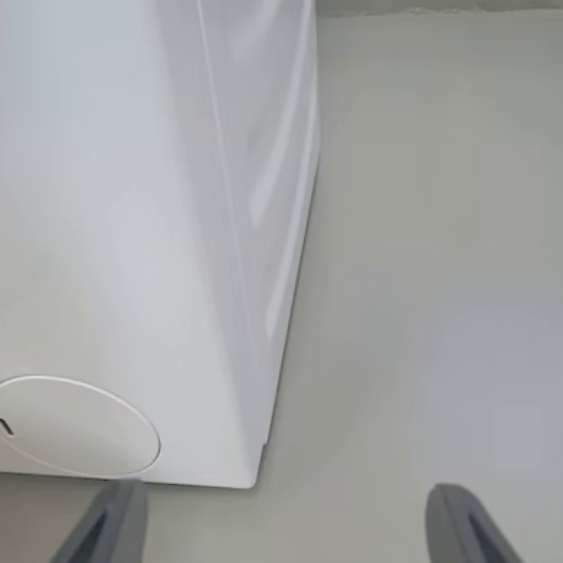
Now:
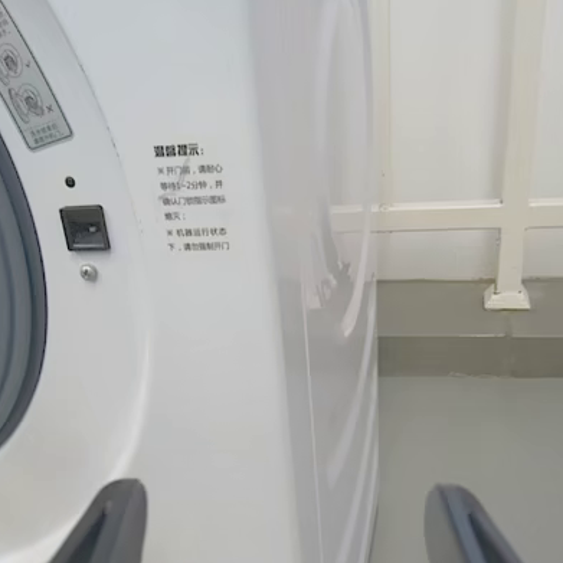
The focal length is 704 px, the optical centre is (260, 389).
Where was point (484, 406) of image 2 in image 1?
[447, 47]
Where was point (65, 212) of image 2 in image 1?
out of view
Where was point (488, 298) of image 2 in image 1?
out of view
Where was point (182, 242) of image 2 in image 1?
out of view
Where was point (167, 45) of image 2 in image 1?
out of view
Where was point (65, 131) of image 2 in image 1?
out of view
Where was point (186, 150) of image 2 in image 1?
out of view
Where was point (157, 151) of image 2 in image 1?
out of view
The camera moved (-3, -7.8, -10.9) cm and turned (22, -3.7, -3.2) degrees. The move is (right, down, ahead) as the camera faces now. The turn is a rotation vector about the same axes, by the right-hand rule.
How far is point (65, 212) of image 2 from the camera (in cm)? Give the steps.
Match in image 1: out of view, so can't triangulate
Depth ≈ 32.9 cm
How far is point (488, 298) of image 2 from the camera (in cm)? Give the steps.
Match in image 1: out of view, so can't triangulate
Depth ≈ 107.7 cm
